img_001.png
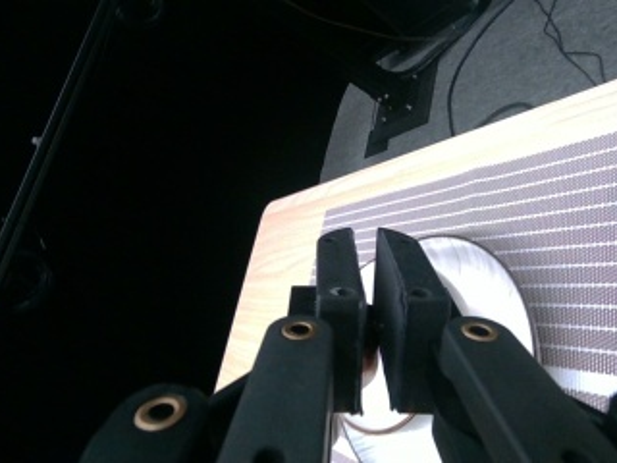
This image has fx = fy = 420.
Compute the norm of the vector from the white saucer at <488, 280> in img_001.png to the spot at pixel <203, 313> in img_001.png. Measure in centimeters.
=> It comes to 106.9 centimetres.
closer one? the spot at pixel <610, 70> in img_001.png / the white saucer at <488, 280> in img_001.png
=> I'd say the white saucer at <488, 280> in img_001.png.
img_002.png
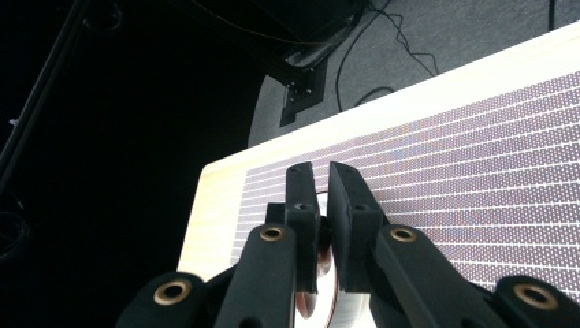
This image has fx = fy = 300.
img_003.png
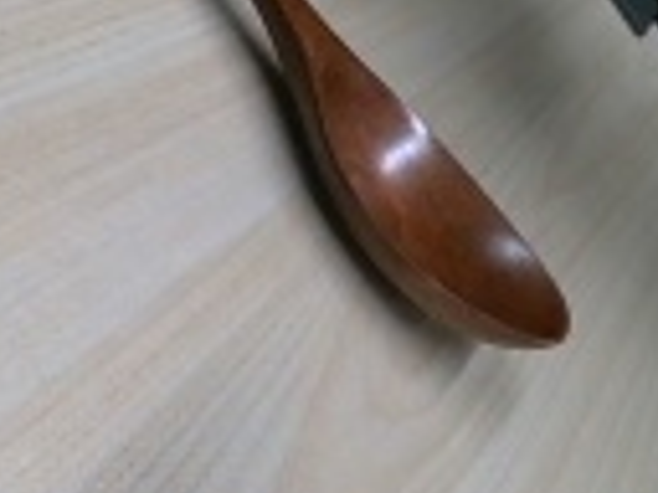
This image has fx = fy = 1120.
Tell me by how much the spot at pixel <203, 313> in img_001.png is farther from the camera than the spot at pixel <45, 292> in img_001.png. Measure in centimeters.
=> Roughly 23.8 centimetres.
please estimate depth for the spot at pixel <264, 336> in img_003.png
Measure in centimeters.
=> The spot at pixel <264, 336> in img_003.png sits about 17.0 centimetres away.
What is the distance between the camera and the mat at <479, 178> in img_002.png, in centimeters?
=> Looks like 22.2 centimetres.
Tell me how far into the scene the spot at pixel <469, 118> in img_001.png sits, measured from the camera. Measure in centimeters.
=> Depth: 126.6 centimetres.
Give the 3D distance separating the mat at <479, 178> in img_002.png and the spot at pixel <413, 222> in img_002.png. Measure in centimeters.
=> Somewhere around 6.1 centimetres.
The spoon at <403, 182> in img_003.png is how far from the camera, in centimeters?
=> About 20.1 centimetres.
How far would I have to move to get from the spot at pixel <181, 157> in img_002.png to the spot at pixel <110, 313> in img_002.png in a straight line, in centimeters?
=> Around 60.5 centimetres.
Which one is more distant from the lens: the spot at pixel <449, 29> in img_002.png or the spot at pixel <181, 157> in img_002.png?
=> The spot at pixel <181, 157> in img_002.png sits farther back.
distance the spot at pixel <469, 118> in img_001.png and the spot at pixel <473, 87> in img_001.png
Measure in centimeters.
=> Close to 11.8 centimetres.
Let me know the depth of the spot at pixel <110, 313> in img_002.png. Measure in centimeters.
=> 99.1 centimetres from the camera.
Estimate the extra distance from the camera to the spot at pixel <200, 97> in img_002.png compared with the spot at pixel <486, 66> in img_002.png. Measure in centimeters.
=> 109.8 centimetres farther.
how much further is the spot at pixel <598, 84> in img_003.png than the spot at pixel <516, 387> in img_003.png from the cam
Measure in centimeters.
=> Around 13.5 centimetres deeper.
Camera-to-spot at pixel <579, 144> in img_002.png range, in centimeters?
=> The spot at pixel <579, 144> in img_002.png sits about 18.5 centimetres away.
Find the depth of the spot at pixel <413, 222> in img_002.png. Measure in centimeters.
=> Its depth is about 25.0 centimetres.
